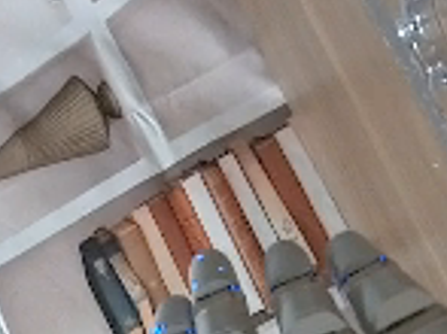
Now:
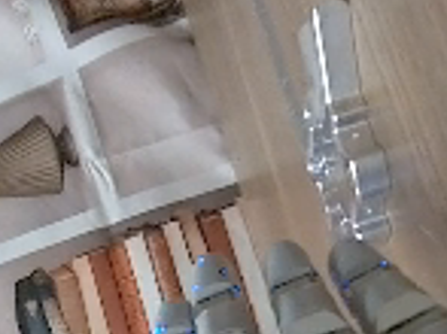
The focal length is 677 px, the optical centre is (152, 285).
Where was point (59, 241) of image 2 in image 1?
[115, 196]
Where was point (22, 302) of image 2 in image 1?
[90, 262]
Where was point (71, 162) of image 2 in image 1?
[114, 115]
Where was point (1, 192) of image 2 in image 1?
[50, 159]
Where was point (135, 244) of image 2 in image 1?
[192, 184]
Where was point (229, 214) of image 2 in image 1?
[283, 136]
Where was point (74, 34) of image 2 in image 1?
out of view
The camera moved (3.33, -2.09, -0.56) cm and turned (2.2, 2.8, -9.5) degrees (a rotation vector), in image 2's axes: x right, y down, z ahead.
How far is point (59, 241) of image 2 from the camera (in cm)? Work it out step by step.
Same point in image 1: (115, 196)
Lens distortion: small, but non-square pixels can throw off triangulation
Depth ≈ 61.0 cm
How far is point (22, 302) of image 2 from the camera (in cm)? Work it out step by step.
Same point in image 1: (90, 262)
Lens distortion: small
With the camera's turn undone = (90, 262) rotated by (-2.2, -2.8, 9.5) degrees = (59, 275)
Shift in x = 59 - 22 = 37 px
Pixels from centre = 59 - 152 = -93 px
Depth = (focal length * move right - pixels from centre * move ahead) / shift = (677 * 3.33 - (-93) * (-0.56)) / 37 = (2254.41 - 52.08) / 37 = 2202.33 / 37 = 59.5 cm
